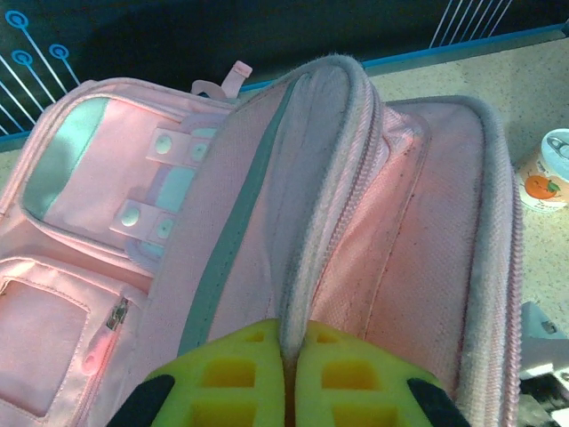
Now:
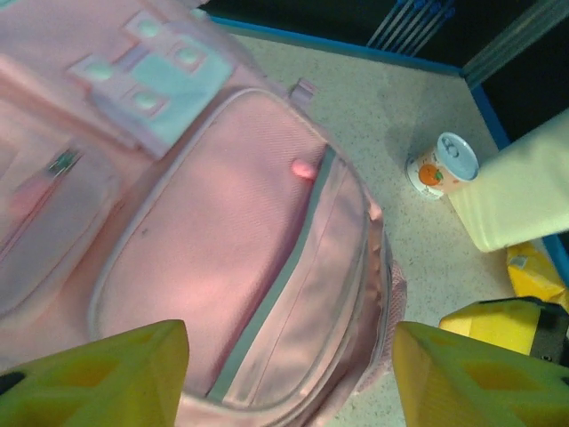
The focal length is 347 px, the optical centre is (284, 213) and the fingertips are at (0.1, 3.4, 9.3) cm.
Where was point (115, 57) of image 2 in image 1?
[143, 192]
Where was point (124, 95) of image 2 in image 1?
[151, 231]
